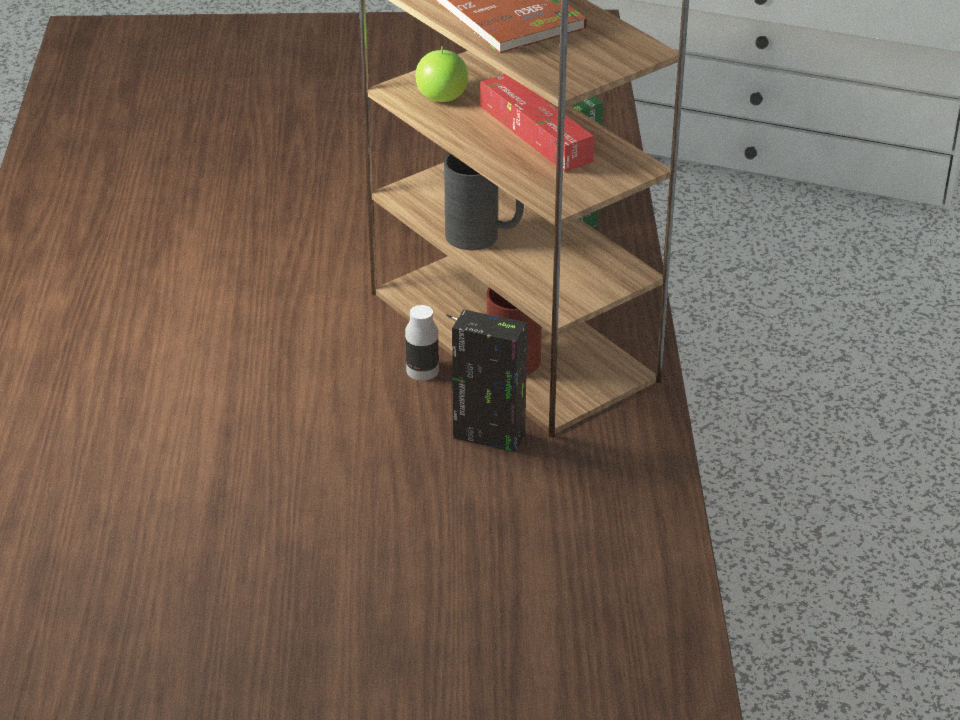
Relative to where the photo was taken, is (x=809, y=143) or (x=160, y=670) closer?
(x=160, y=670)

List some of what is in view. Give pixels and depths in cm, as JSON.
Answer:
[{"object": "box", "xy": [535, 121], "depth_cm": 232.5}]

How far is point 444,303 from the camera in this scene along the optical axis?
8.629 feet

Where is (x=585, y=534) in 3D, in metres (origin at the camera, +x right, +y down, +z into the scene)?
(0.126, 0.209, 2.275)

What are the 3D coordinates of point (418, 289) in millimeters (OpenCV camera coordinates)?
(-86, -99, 2656)

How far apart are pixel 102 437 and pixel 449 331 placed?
0.487 meters

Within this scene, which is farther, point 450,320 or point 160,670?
point 450,320

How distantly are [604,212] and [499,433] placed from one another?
1.856 ft

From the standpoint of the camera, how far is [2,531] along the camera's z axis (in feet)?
7.478

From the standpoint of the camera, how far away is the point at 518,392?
2.345m

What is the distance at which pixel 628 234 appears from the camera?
2.781m

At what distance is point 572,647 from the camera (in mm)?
2129

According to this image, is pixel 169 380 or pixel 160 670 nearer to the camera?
pixel 160 670

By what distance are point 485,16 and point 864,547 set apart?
1373 millimetres

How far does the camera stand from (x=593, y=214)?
9.111ft

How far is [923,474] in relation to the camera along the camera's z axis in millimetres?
3372

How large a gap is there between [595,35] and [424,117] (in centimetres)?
27.3

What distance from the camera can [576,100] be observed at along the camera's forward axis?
2.136 metres
